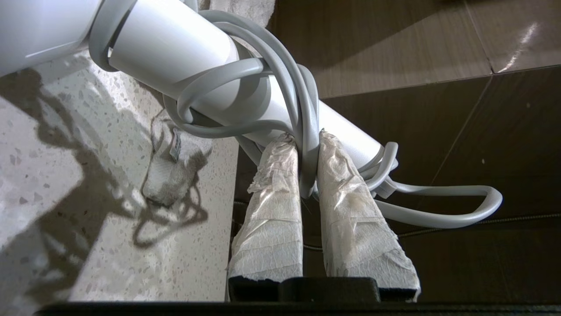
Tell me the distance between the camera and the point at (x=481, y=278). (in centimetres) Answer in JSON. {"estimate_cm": 92.7}
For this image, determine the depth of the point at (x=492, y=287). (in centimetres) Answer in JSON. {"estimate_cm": 90.5}
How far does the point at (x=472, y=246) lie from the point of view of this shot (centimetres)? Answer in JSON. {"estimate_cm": 97.2}
